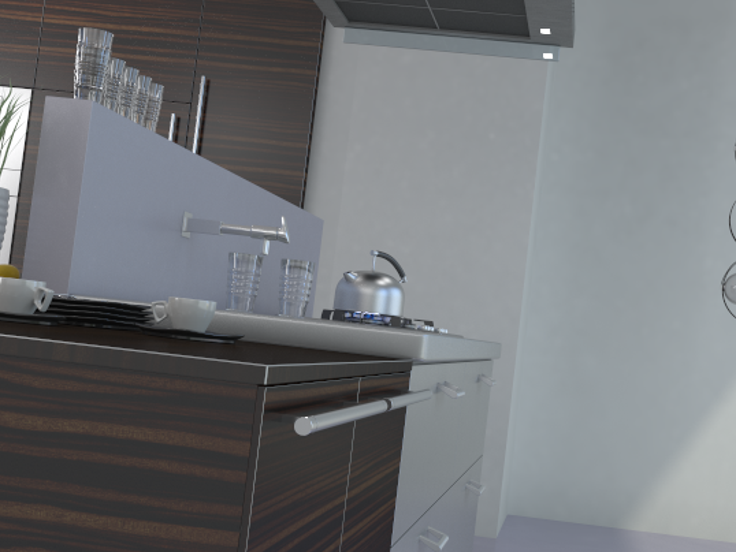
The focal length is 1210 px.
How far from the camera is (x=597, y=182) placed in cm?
653

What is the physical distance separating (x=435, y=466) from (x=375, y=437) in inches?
38.2

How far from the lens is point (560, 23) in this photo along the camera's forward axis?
164 inches

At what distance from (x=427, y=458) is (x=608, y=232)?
396 cm

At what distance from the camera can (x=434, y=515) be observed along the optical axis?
9.98 feet

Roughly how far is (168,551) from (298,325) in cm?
112

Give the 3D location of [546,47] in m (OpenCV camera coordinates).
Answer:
(0.66, -0.85, 4.45)

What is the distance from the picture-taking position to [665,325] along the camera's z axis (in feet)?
21.0

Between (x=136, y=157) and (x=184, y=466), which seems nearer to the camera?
(x=184, y=466)

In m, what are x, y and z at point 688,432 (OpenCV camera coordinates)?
(1.71, 0.84, 6.35)

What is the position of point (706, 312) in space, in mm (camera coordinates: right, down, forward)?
(1813, 195, 6378)

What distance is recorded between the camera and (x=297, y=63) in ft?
19.4

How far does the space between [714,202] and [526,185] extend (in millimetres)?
1306

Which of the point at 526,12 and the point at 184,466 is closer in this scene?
the point at 184,466

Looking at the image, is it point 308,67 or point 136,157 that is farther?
point 308,67

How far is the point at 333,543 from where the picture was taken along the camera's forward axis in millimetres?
1744

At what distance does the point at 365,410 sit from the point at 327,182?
4.34m

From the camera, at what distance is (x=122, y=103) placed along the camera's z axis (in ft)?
8.93

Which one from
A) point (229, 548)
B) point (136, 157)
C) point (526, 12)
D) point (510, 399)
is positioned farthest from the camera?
point (510, 399)

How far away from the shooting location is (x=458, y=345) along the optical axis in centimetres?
295

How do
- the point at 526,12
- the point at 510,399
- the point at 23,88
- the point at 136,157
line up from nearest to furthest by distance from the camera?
the point at 136,157 → the point at 526,12 → the point at 510,399 → the point at 23,88

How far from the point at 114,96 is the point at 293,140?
3.25 meters

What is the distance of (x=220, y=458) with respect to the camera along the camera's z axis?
128cm
